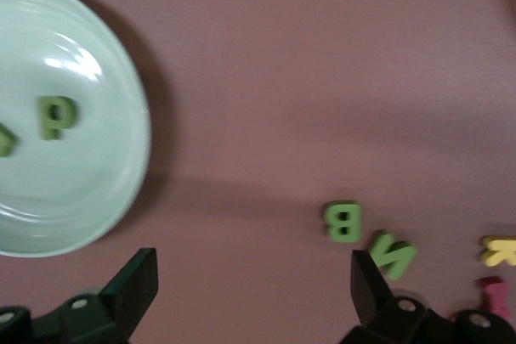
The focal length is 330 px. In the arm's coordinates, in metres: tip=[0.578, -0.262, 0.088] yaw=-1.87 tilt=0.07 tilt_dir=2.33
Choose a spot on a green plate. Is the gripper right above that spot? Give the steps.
Green plate: pixel (69, 186)
Spot straight below the gripper: (265, 205)
Offset right in the picture ≈ -0.152 m
Offset up in the picture ≈ 0.018 m
Picture right, in the arm's axes = (cos(yaw), sin(yaw)) = (cos(-1.87), sin(-1.87)) = (-0.295, -0.956)
Picture up, in the arm's axes = (-sin(yaw), cos(yaw)) = (0.956, -0.295)
Move = offset right × picture right + offset up × picture up = -0.152 × (-0.295, -0.956) + 0.018 × (0.956, -0.295) = (0.062, 0.140) m
Goal = tip + move = (0.578, -0.262) + (0.062, 0.140) = (0.640, -0.122) m
Distance to move = √(0.062² + 0.140²) = 0.153 m
Lined up (within 0.02 m)? 0.153 ≥ 0.02, so no
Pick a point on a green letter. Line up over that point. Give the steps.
Green letter: pixel (57, 109)
Spot straight below the gripper: (265, 205)
Offset right in the picture ≈ -0.153 m
Offset up in the picture ≈ 0.077 m
Picture right, in the arm's axes = (cos(yaw), sin(yaw)) = (cos(-1.87), sin(-1.87)) = (-0.295, -0.956)
Picture up, in the arm's axes = (-sin(yaw), cos(yaw)) = (0.956, -0.295)
Move = offset right × picture right + offset up × picture up = -0.153 × (-0.295, -0.956) + 0.077 × (0.956, -0.295) = (0.119, 0.124) m
Goal = tip + move = (0.578, -0.262) + (0.119, 0.124) = (0.697, -0.138) m
Distance to move = √(0.119² + 0.124²) = 0.172 m
Already lined up (within 0.02 m)? 0.172 ≥ 0.02, so no
